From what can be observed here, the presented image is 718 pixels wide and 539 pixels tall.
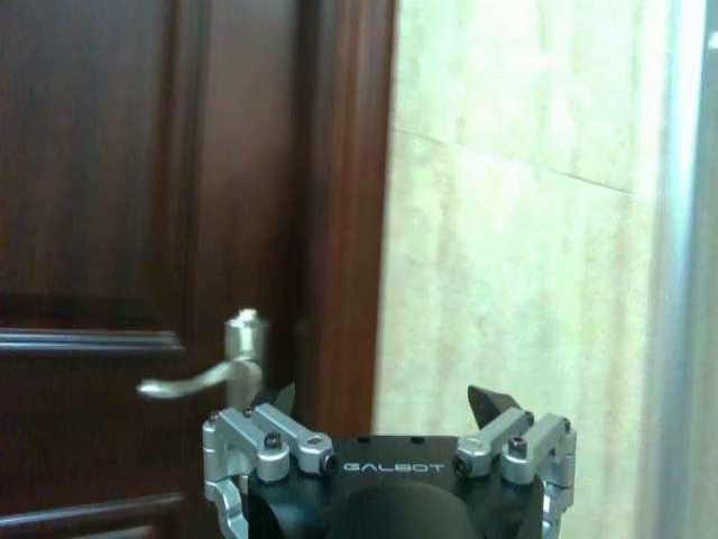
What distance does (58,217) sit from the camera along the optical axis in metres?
0.385

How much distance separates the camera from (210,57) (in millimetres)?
433

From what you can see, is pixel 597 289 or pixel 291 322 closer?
pixel 291 322

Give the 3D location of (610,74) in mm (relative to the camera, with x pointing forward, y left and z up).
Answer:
(565, -382, 226)

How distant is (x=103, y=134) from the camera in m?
0.399

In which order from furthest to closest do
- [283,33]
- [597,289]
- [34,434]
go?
[597,289] > [283,33] > [34,434]

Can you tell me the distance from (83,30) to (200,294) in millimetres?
242

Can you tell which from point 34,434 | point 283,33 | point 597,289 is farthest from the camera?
point 597,289

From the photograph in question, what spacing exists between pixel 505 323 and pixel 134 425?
1.527 ft

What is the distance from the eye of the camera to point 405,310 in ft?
1.456

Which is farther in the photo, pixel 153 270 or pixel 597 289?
pixel 597 289

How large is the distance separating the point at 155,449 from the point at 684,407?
0.752 m

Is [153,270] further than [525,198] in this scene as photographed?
No

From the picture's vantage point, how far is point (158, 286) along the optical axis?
0.419m

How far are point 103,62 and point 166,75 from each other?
61 millimetres

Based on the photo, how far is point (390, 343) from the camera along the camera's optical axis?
438 mm

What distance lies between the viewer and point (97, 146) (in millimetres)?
397

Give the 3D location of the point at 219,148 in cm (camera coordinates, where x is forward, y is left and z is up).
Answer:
(43.8, 17.3, 10.9)

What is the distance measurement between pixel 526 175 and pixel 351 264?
0.934 feet

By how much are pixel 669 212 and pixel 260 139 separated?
63.2 cm

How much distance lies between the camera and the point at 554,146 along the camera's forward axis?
52.5cm

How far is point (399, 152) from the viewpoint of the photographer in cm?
43.9

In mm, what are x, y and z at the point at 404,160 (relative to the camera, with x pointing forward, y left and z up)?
(442, -49, 99)
